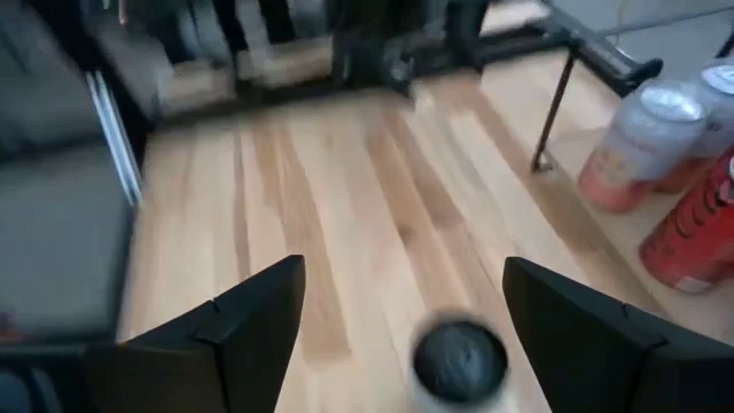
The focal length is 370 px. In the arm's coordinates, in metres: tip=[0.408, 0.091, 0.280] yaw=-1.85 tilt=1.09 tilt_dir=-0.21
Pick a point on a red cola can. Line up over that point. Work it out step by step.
Red cola can: pixel (686, 248)
Going straight down, the gripper lands: below the picture
Error right in the picture: about 0.219 m
Error up in the picture: about 0.114 m
Picture right, in the arm's axes = (cos(yaw), sin(yaw)) = (cos(-1.85), sin(-1.85)) = (-0.276, -0.961)
Picture up, in the arm's axes = (-sin(yaw), cos(yaw)) = (0.961, -0.276)
Move = error right * picture right + error up * picture up = 0.219 * (-0.276, -0.961) + 0.114 * (0.961, -0.276) = (0.049, -0.242) m
Goal = tip + move = (0.408, 0.091) + (0.049, -0.242) = (0.457, -0.151) m
Length of the move = sqrt(0.049^2 + (-0.242)^2) = 0.247 m
Already lined up (within 0.02 m)? 0.247 >= 0.02, so no
